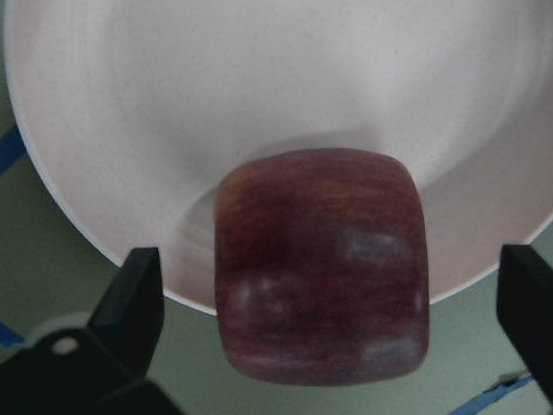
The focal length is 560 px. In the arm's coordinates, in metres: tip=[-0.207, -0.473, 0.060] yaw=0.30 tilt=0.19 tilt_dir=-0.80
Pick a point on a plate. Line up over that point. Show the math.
Plate: at (314, 23)
Going straight down, the gripper lands at: (327, 264)
Gap right in the image ≈ 0.003 m
Gap up in the image ≈ 0.058 m
Image right, in the arm's axes = (cos(yaw), sin(yaw)) = (cos(0.30), sin(0.30)) = (0.955, 0.296)
Image up, in the arm's axes = (-sin(yaw), cos(yaw)) = (-0.296, 0.955)
Move = gap right × image right + gap up × image up = 0.003 × (0.955, 0.296) + 0.058 × (-0.296, 0.955) = (-0.014, 0.056) m
Goal = tip + move = (-0.207, -0.473) + (-0.014, 0.056) = (-0.221, -0.417) m
Length of the move = √((-0.014)² + 0.056²) = 0.058 m
Already lined up (within 0.02 m)? 0.058 ≥ 0.02, so no
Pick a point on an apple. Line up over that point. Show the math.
Apple: at (320, 280)
Going straight down, the gripper lands at: (327, 264)
Gap right in the image ≈ -0.003 m
Gap up in the image ≈ 0.001 m
Image right, in the arm's axes = (cos(yaw), sin(yaw)) = (cos(0.30), sin(0.30)) = (0.955, 0.296)
Image up, in the arm's axes = (-sin(yaw), cos(yaw)) = (-0.296, 0.955)
Move = gap right × image right + gap up × image up = -0.003 × (0.955, 0.296) + 0.001 × (-0.296, 0.955) = (-0.003, 0.000) m
Goal = tip + move = (-0.207, -0.473) + (-0.003, 0.000) = (-0.210, -0.473) m
Length of the move = √((-0.003)² + 0.000²) = 0.003 m
Already lined up (within 0.02 m)? 0.003 < 0.02, so yes
